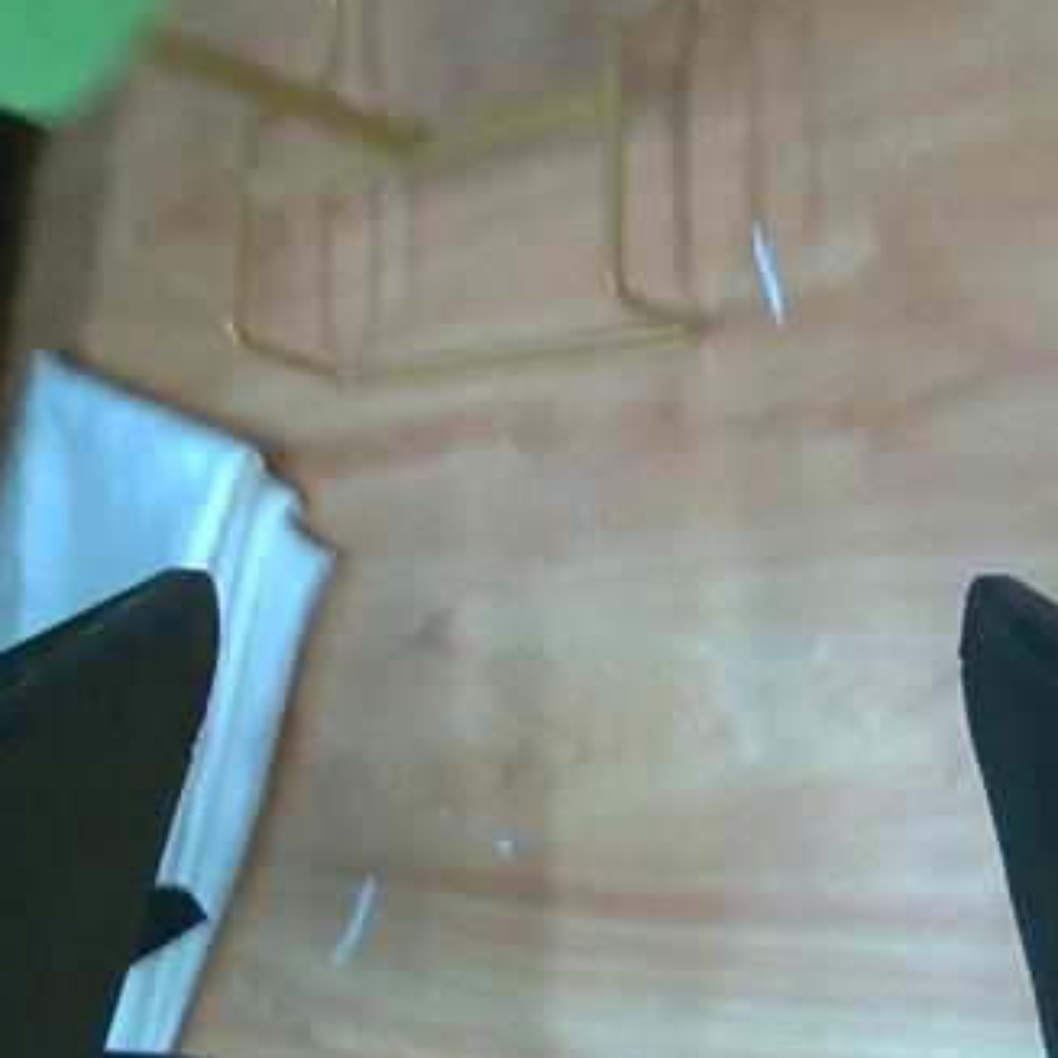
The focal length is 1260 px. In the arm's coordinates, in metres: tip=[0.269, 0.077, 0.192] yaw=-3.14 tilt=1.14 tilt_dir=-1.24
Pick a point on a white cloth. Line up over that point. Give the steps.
White cloth: pixel (118, 493)
Spot straight below the gripper: (1041, 635)
Gap right in the image ≈ -0.349 m
Gap up in the image ≈ 0.057 m
Image right, in the arm's axes = (cos(yaw), sin(yaw)) = (cos(-3.14), sin(-3.14)) = (-1.000, -0.002)
Image up, in the arm's axes = (-sin(yaw), cos(yaw)) = (0.002, -1.000)
Move = gap right × image right + gap up × image up = -0.349 × (-1.000, -0.002) + 0.057 × (0.002, -1.000) = (0.349, -0.056) m
New position = tip + move = (0.269, 0.077) + (0.349, -0.056) = (0.618, 0.021) m
Distance to move = √(0.349² + (-0.056)²) = 0.353 m
Already lined up (within 0.02 m)? 0.353 ≥ 0.02, so no
